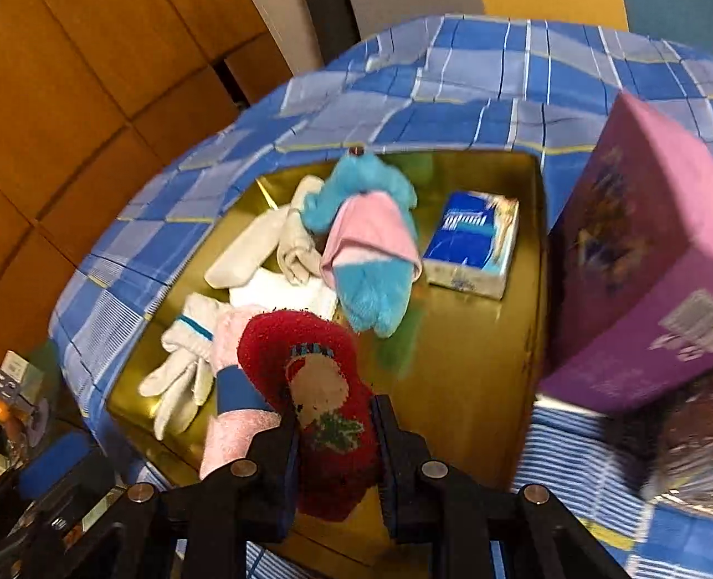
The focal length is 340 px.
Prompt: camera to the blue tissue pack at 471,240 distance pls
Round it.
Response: About 21 centimeters

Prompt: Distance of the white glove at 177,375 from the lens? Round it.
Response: About 21 centimeters

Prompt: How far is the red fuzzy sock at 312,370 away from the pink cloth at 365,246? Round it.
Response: About 12 centimeters

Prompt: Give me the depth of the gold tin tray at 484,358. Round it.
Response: About 19 centimeters

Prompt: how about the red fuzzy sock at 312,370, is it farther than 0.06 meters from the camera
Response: Yes

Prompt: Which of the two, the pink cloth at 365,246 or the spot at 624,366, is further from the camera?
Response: The pink cloth at 365,246

